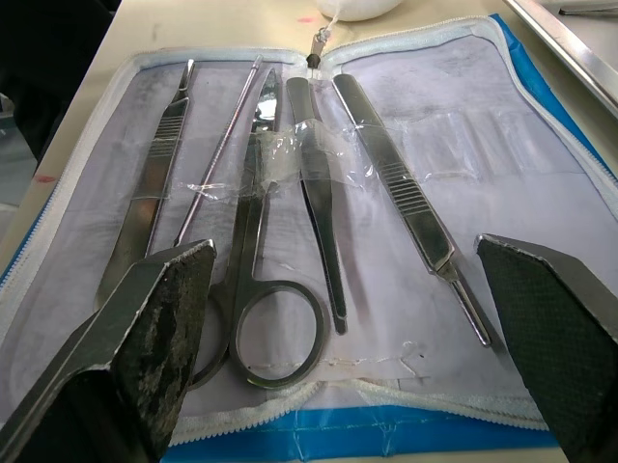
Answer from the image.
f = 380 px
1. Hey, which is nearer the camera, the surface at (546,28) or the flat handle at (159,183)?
the flat handle at (159,183)
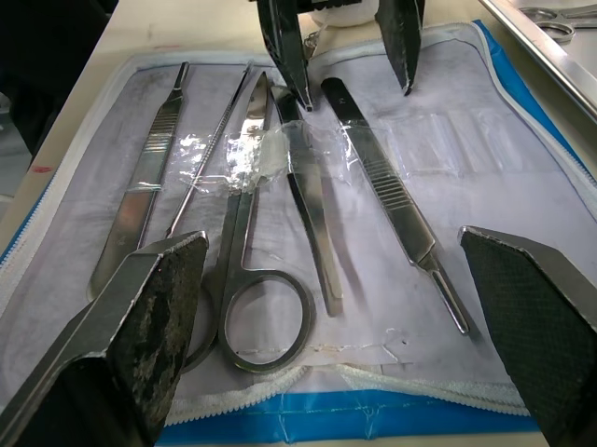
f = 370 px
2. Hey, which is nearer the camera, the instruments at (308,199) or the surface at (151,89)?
the instruments at (308,199)
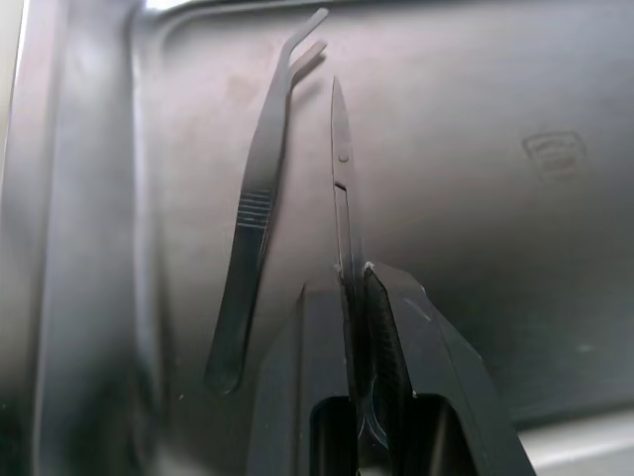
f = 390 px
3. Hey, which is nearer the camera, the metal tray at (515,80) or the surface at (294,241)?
the surface at (294,241)
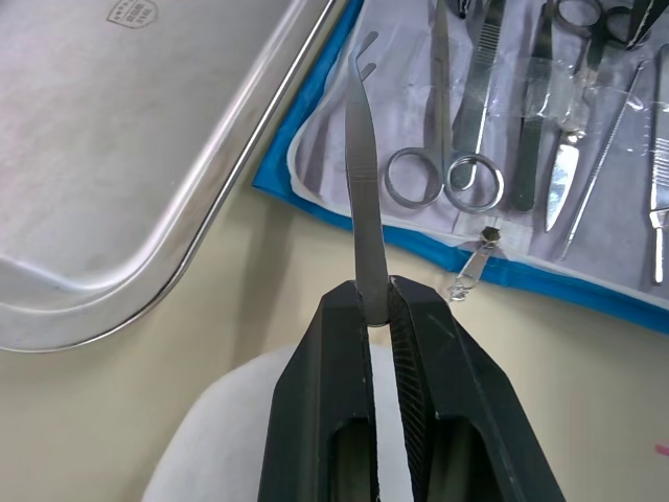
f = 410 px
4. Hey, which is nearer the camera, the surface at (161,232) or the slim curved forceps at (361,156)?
the slim curved forceps at (361,156)
